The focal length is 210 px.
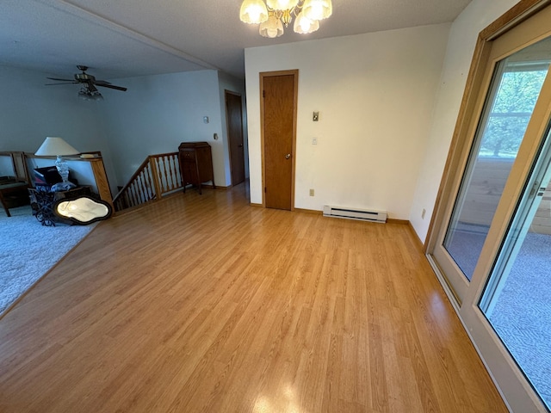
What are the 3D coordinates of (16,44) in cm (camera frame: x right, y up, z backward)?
(-358, 224, -295)

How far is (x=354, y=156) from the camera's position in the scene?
3.10 metres

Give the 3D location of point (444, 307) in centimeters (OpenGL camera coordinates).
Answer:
(134, -80, -169)

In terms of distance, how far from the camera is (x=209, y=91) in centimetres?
446

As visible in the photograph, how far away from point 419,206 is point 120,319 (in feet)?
10.9

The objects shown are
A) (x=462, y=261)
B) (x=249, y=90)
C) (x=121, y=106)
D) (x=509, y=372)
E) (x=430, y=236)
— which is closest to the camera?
(x=509, y=372)

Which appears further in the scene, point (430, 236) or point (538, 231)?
point (430, 236)

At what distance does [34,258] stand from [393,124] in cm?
452

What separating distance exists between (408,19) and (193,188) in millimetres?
4688

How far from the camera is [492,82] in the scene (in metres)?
1.69

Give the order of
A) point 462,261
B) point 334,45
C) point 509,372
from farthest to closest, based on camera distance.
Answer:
1. point 334,45
2. point 462,261
3. point 509,372

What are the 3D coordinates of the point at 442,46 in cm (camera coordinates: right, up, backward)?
(193, 185, -246)

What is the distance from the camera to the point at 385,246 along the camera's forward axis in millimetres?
2570

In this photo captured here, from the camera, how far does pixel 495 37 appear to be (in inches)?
63.4

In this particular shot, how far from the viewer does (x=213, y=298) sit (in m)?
1.78

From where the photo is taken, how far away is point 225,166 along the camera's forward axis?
16.0 ft

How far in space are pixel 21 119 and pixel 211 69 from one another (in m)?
3.90

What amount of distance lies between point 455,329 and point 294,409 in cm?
126

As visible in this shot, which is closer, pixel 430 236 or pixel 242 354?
pixel 242 354

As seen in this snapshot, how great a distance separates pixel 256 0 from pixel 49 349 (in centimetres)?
260

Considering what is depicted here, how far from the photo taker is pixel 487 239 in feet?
4.58

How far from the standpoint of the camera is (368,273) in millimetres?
2096

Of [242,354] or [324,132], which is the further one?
[324,132]
